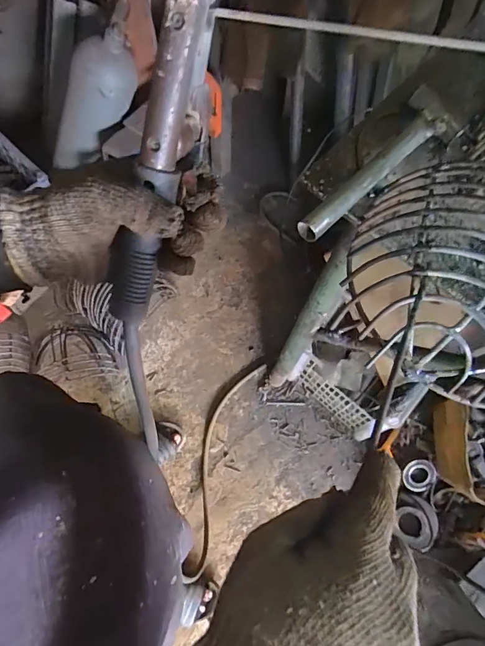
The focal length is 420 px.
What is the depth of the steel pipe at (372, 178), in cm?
44.1
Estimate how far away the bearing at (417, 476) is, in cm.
113.2
